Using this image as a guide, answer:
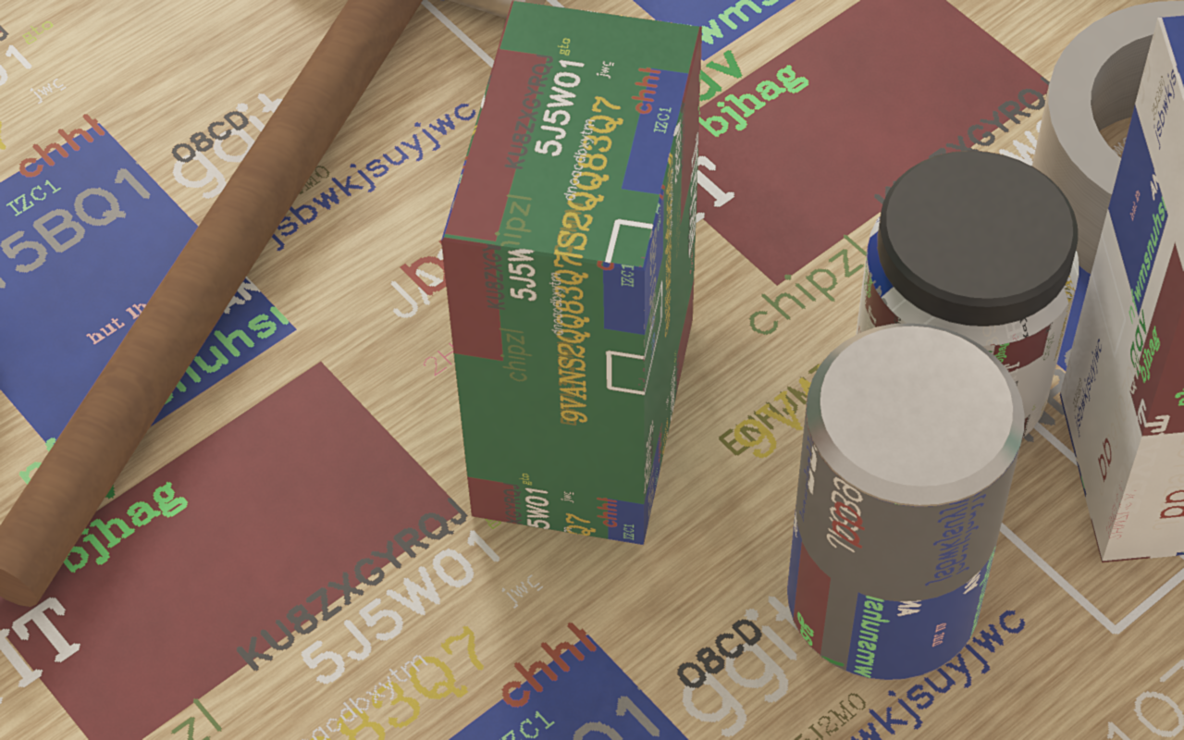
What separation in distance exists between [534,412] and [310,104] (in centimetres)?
20.3

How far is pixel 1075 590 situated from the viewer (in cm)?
83.2

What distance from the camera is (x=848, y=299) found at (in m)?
0.90

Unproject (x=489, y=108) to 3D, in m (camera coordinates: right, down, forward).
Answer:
(-0.032, -0.081, 0.747)

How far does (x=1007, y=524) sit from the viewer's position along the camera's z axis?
84.7 cm

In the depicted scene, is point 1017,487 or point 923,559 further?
point 1017,487

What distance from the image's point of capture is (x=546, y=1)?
991 millimetres

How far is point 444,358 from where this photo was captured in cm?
89.1

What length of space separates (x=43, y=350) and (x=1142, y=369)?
400 mm

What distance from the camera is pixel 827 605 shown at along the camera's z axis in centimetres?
78.5

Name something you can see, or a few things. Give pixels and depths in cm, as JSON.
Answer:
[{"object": "jar", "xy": [978, 262], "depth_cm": 79.2}]

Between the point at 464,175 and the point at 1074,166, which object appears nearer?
the point at 464,175

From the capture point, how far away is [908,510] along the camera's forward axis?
0.72 meters

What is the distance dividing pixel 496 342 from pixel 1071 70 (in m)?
0.27

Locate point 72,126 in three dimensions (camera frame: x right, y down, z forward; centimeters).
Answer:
(-20.6, -9.6, 95.7)

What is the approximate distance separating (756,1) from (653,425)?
250mm

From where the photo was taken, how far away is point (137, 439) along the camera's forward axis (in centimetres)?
85.7

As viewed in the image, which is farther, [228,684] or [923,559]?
[228,684]
